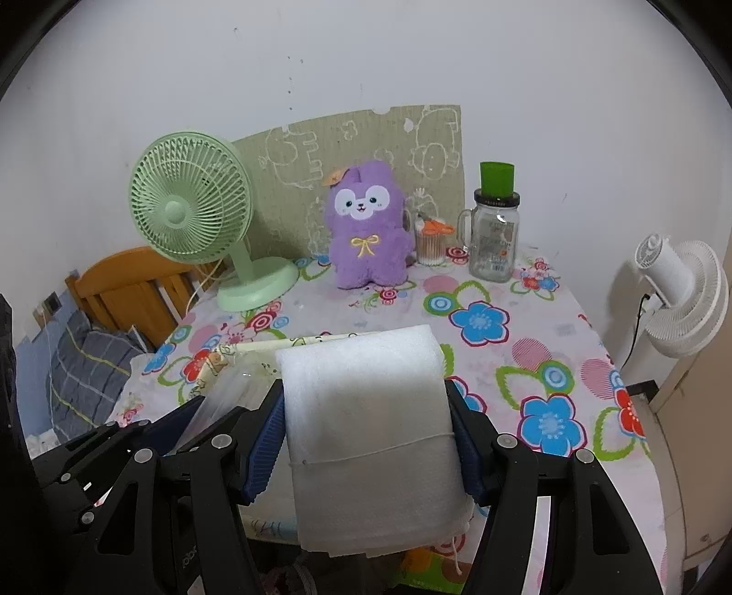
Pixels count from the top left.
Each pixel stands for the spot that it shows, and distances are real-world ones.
The direct distance between pixel (126, 373) and pixel (299, 97) works out to 35.5 in.
The direct distance between pixel (501, 343) and pixel (298, 365) works out to 11.3 in.
The direct distance between pixel (526, 144) and pixel (379, 509) works out to 22.8 in.
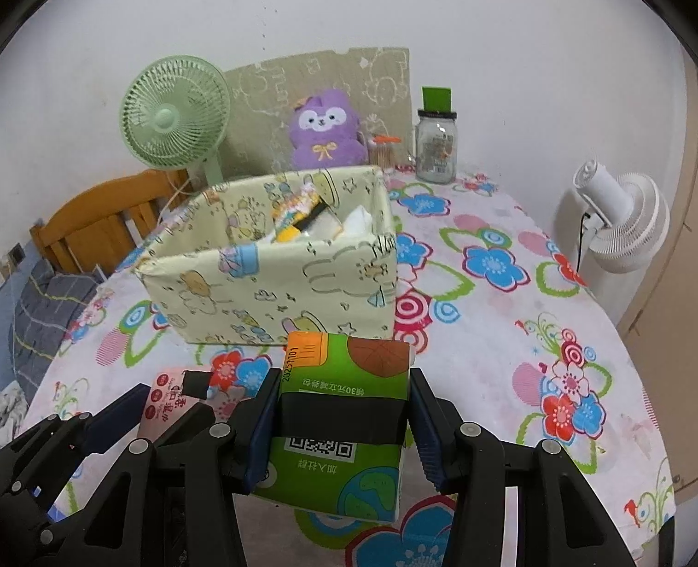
The direct distance between pixel (296, 249) and pixel (180, 363) works out to 6.5 in.
The direct distance between pixel (323, 372) and pixel (447, 277) works out to 8.4 in.
The direct distance between pixel (242, 296) and pixel (130, 230) works out to 32.7 in.
